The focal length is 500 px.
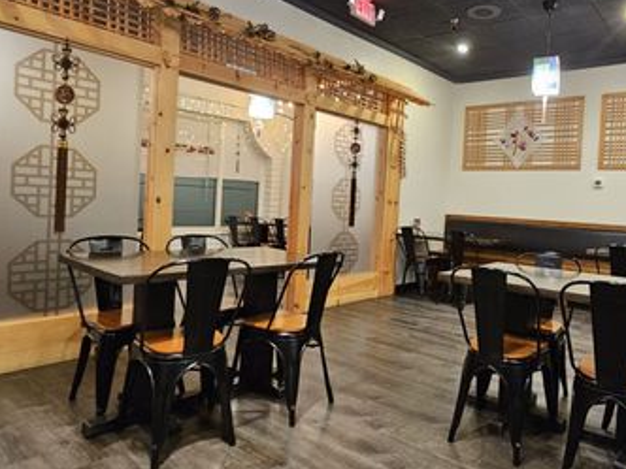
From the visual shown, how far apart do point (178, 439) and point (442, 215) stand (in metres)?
5.49

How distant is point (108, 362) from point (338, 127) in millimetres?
3543

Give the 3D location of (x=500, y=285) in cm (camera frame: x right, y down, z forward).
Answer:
(86, 23, 216)

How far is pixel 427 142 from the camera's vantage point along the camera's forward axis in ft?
22.1

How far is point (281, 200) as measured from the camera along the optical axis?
8.74 m

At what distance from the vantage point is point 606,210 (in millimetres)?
5600

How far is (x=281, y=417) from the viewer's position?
2775 millimetres

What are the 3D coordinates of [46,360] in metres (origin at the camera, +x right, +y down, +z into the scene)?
(-1.69, 0.82, 3.62)

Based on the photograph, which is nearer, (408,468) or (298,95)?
(408,468)

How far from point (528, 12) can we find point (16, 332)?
4813 millimetres

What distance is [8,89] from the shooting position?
11.0 ft

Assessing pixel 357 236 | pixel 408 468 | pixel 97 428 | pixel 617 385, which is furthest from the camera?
pixel 357 236

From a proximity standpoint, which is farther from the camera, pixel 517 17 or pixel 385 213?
pixel 385 213

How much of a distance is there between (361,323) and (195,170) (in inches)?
169

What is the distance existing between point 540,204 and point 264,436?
5.07 m

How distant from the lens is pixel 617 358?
185 cm

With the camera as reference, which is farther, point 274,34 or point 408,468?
point 274,34

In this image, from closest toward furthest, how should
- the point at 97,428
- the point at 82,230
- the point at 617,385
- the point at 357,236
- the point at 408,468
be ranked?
the point at 617,385 → the point at 408,468 → the point at 97,428 → the point at 82,230 → the point at 357,236

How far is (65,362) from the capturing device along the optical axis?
12.0 feet

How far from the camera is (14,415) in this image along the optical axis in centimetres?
286

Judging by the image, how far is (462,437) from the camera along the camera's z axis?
2.47m

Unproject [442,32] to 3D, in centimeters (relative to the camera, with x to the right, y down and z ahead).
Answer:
(142, -220, 521)

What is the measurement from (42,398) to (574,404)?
2.80 m
